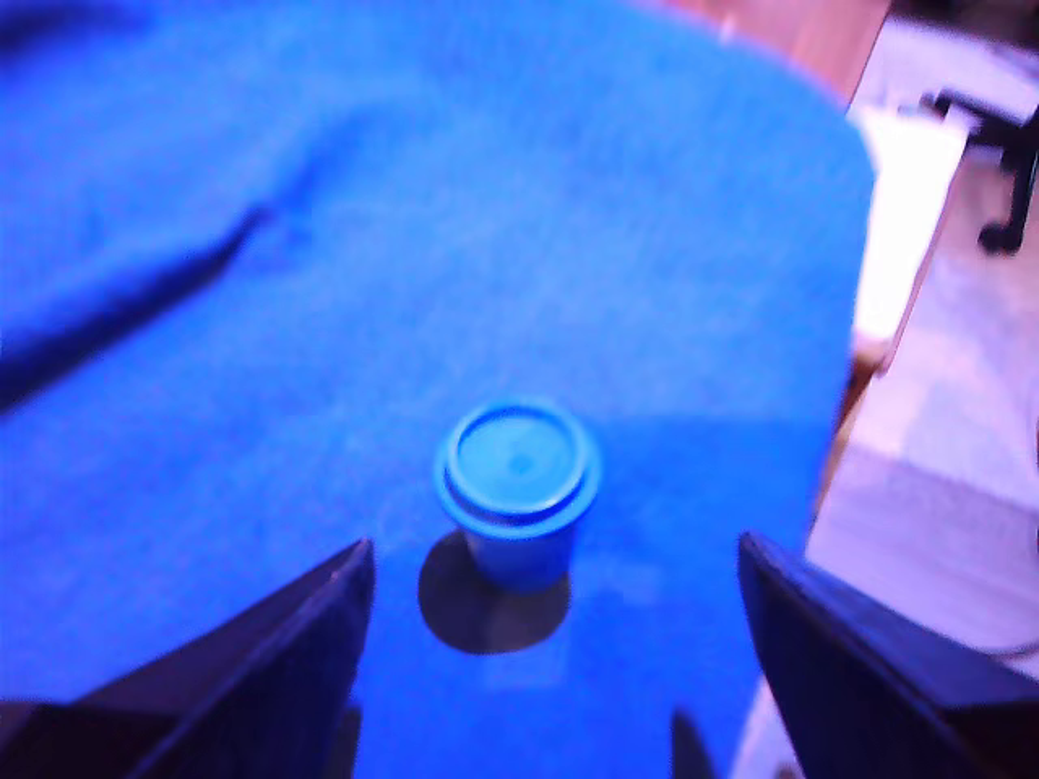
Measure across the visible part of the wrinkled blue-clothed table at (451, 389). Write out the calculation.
Real size ≈ 23.0 cm
Endpoints: (44, 389), (841, 389)
Size in pixels = 841 - 44 = 797 px
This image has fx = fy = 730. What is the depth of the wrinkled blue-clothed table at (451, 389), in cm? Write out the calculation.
Distance = focal length · real size / size in pixels = 730 · 23.0 / 797 = 21.1 cm
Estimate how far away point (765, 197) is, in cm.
27.6
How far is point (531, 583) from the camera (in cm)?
17.0
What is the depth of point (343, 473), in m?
0.196
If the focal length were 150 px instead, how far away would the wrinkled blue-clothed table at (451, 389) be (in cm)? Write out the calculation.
Distance = focal length · real size / size in pixels = 150 · 23.0 / 797 = 4.3 cm
